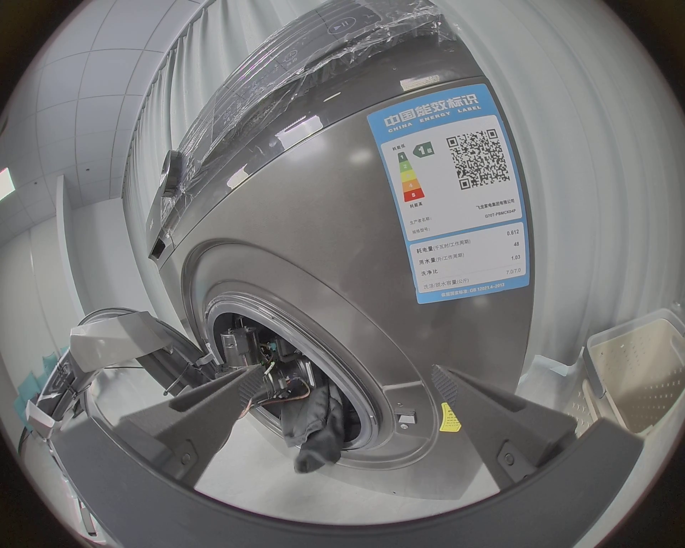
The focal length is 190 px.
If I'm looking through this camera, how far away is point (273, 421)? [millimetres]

Depth: 337 millimetres.

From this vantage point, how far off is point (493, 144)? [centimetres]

I'd say 6.1 centimetres.

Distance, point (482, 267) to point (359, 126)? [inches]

Estimated: 3.9 inches.

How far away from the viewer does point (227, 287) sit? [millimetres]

Looks like 203 millimetres.

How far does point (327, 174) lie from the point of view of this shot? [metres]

About 0.099 metres from the camera.

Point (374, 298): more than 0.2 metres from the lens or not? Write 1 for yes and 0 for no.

0

